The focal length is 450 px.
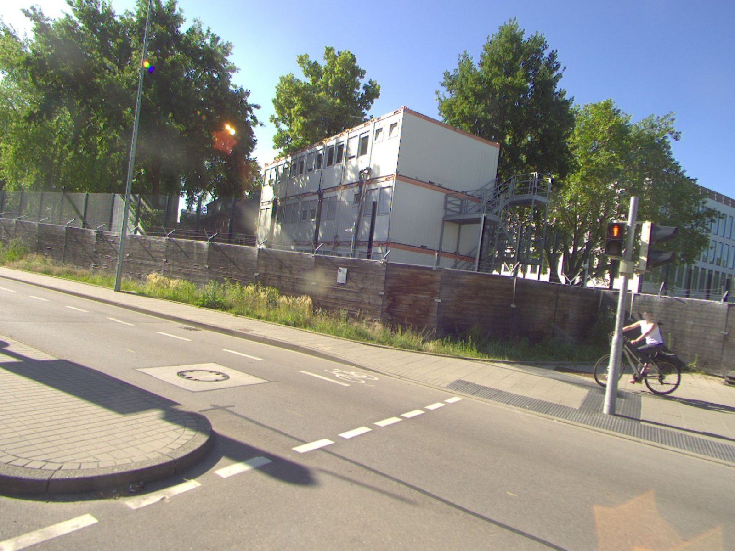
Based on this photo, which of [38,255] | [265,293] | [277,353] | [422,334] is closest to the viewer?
[277,353]

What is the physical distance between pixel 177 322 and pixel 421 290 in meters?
6.42

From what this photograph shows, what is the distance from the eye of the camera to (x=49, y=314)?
994cm

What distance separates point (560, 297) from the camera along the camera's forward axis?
1397 cm

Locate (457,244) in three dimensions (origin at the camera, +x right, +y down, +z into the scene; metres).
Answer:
(4.29, -1.43, 21.56)

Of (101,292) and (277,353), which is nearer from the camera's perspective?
(277,353)

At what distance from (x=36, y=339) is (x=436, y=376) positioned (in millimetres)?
6747

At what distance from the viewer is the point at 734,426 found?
7.48 m

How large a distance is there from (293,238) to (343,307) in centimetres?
1580

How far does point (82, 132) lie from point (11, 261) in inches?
319

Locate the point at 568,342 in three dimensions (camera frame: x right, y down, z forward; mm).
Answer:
(6295, 2018, 14118)

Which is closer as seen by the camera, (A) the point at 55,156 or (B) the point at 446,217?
(B) the point at 446,217

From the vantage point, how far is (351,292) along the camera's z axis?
42.6ft

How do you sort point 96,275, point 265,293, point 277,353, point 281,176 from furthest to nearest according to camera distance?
point 281,176, point 96,275, point 265,293, point 277,353

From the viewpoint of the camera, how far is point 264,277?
14.8 meters

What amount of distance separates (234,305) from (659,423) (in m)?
11.5

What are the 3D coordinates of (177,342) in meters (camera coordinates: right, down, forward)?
(-3.65, 1.24, 8.68)

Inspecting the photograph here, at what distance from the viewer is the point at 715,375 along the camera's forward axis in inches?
515

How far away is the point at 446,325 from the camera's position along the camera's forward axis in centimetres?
1219

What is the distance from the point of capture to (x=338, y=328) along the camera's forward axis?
12.2 m

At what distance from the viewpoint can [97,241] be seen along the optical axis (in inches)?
792

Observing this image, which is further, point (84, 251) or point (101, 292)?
point (84, 251)

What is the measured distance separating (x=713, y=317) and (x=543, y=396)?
28.8 ft
